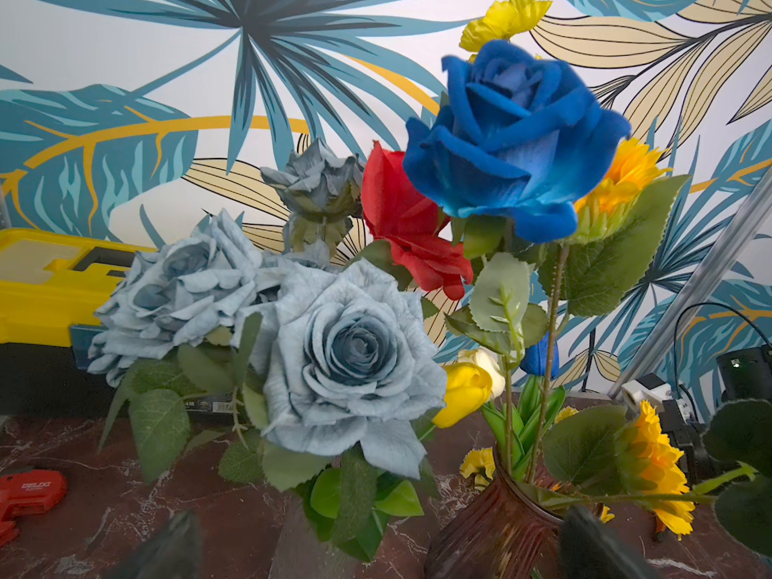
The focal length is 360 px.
In a Ken Burns effect going from the brown vase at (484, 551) to the ruffled yellow pompom flower at (646, 456), does the view drift right or left?
Right.
From the viewpoint of someone looking back toward the camera, is the ruffled yellow pompom flower at (646, 456) right of the brown vase?
No.
If you rotated this photo by 180 degrees, would the ruffled yellow pompom flower at (646, 456) be the lower of the two, compared with the brown vase?
Yes.
